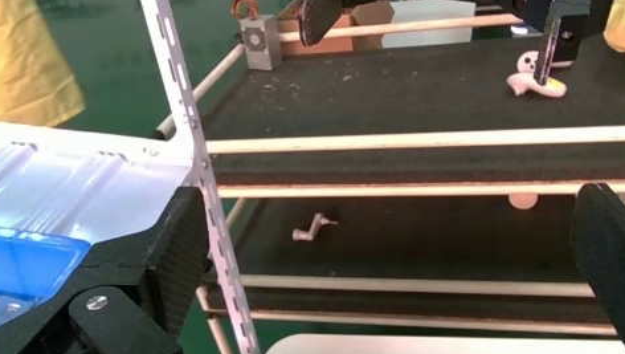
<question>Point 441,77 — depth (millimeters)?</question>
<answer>1538</answer>
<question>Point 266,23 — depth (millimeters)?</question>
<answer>1790</answer>
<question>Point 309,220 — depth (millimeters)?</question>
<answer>1788</answer>
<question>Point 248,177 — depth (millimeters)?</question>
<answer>1343</answer>
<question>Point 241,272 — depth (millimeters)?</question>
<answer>1618</answer>
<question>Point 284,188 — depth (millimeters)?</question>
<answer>1314</answer>
